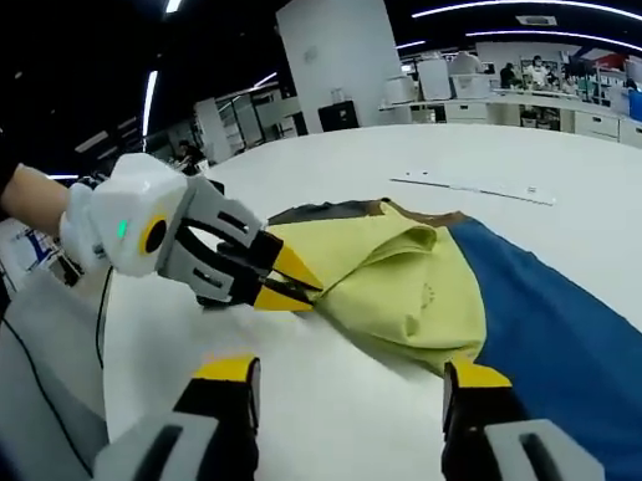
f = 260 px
Tell me the distance from the viewpoint to the spot at x=548, y=373. Answer: Somewhere near 103 mm.
which one is more distant the spot at x=138, y=256 or the spot at x=220, y=103 Answer: The spot at x=220, y=103, by depth.
how far away is the spot at x=383, y=393 from the camera in this shot Answer: It's 145 mm away.
Does the spot at x=373, y=67 fall at a range of less than 1900 mm from the camera? Answer: no
How far does the spot at x=497, y=327 lie from the point of view of this shot? Answer: It's roughly 151 mm from the lens.
What's the distance to the spot at x=324, y=142 from the camera position? Answer: I'd estimate 1097 mm.
How long would a straight line from the spot at x=373, y=67 to the spot at x=220, y=103 be? Answer: I'd say 4096 mm.
